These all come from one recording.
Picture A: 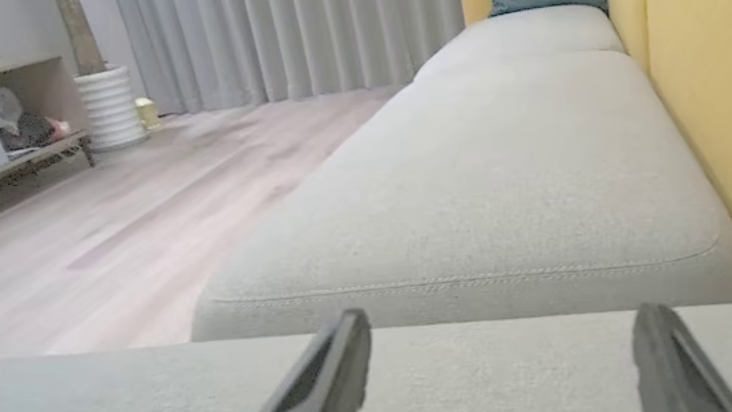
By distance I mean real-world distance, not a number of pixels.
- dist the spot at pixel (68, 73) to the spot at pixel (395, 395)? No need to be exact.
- approximately 3311 mm
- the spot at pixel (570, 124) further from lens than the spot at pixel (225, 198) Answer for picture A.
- nope
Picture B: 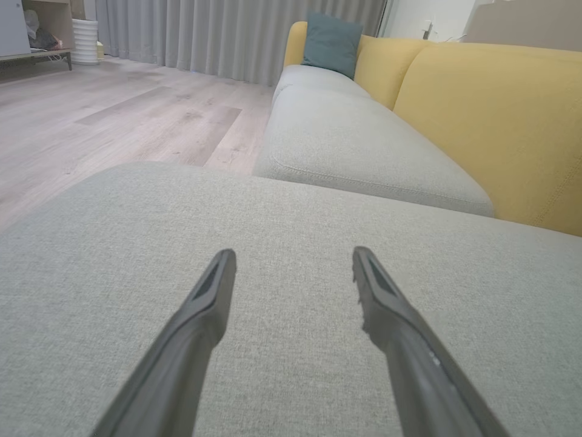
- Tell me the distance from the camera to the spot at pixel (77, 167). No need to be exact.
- approximately 1125 mm
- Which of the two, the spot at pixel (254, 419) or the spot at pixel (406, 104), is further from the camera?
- the spot at pixel (406, 104)
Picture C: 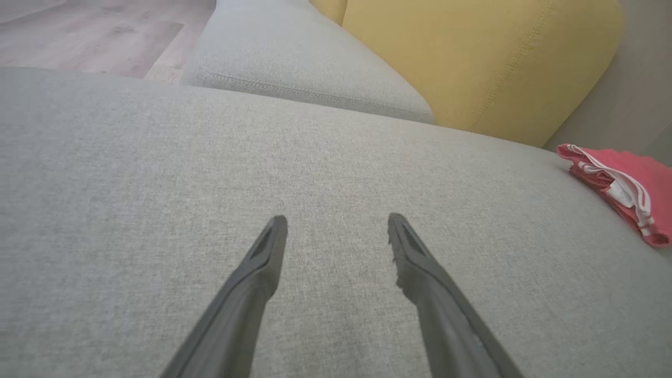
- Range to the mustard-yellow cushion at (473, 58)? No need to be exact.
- approximately 578 mm
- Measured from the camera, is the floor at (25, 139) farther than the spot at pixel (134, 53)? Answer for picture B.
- nope
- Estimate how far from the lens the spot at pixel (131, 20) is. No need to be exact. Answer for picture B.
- approximately 3206 mm
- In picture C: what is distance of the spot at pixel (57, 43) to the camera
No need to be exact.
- approximately 1072 mm
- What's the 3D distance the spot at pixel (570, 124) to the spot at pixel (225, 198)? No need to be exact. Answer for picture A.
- approximately 1644 mm
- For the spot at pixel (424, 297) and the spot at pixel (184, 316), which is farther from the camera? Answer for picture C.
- the spot at pixel (184, 316)
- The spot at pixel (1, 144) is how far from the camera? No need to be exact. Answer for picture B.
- approximately 1177 mm
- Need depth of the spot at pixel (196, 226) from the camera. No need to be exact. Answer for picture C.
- approximately 143 mm
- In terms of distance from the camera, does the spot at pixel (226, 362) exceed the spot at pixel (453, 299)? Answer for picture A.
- nope
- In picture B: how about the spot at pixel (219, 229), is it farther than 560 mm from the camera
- nope
